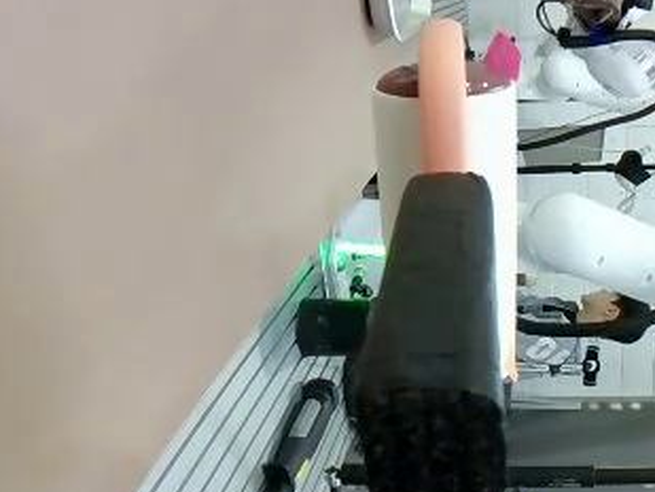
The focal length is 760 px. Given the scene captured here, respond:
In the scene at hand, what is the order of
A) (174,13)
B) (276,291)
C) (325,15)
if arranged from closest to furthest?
1. (174,13)
2. (276,291)
3. (325,15)

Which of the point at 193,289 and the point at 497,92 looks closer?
the point at 497,92

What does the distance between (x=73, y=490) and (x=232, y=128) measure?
254 millimetres

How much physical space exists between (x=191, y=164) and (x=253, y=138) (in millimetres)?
94

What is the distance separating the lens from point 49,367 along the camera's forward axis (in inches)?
11.95

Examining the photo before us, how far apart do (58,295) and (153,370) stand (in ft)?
0.29

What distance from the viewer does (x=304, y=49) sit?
62.3 centimetres

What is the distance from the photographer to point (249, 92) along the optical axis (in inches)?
20.27

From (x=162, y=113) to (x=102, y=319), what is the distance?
0.390 ft

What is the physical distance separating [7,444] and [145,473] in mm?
108

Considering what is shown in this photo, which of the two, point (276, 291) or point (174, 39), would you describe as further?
point (276, 291)

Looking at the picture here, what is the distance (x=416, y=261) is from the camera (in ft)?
0.42

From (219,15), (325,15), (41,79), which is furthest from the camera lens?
(325,15)

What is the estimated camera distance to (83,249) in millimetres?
332

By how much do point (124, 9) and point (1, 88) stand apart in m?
0.10

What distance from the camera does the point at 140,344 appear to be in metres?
0.38

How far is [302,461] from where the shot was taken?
2.979ft

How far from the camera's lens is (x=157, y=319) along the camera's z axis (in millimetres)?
394

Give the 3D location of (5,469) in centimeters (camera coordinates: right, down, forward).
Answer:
(-12.7, 8.0, 26.9)

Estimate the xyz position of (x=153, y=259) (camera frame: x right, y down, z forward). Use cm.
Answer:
(-9.1, 0.5, 39.2)

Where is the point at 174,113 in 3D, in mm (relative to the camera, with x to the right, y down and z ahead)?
(-85, -73, 413)

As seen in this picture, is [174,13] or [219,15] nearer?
[174,13]

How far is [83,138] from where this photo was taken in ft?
1.09
